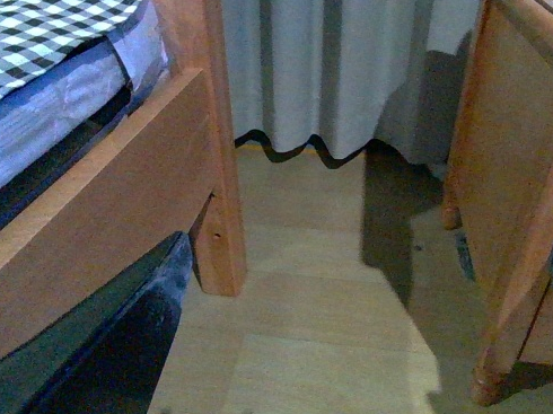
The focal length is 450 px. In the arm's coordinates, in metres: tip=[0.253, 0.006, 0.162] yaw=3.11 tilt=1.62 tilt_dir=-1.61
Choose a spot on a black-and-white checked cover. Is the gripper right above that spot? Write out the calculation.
Black-and-white checked cover: at (26, 20)
Where the gripper would land: below the picture
Offset right in the picture ~ -0.238 m
Offset up in the picture ~ 0.272 m
Picture right, in the arm's axes = (cos(yaw), sin(yaw)) = (cos(3.11), sin(3.11)) = (-1.000, 0.032)
Picture up, in the arm's axes = (-sin(yaw), cos(yaw)) = (-0.032, -1.000)
Move = offset right * picture right + offset up * picture up = -0.238 * (-1.000, 0.032) + 0.272 * (-0.032, -1.000) = (0.229, -0.280) m
Target = tip + move = (0.253, 0.006) + (0.229, -0.280) = (0.482, -0.274) m
Length of the move = sqrt(0.229**2 + (-0.280)**2) = 0.362 m
Lined up (within 0.02 m)? 0.362 >= 0.02, so no
